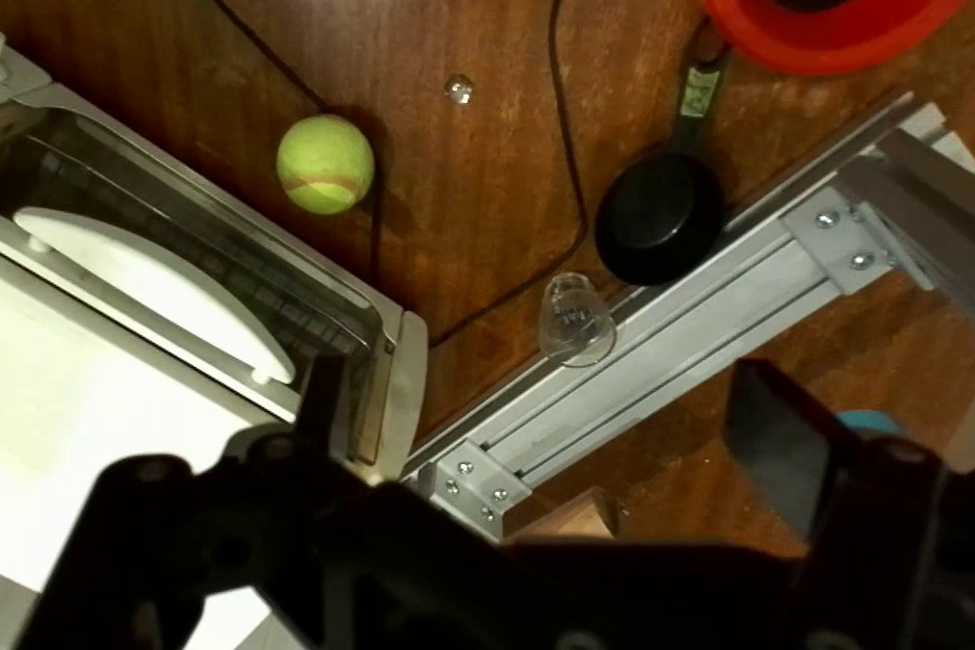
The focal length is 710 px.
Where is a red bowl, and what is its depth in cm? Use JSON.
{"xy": [830, 41], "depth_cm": 38.8}
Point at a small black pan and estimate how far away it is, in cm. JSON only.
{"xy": [662, 205], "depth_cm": 48.2}
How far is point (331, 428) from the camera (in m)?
0.127
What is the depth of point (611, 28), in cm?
43.2
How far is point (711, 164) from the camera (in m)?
0.469
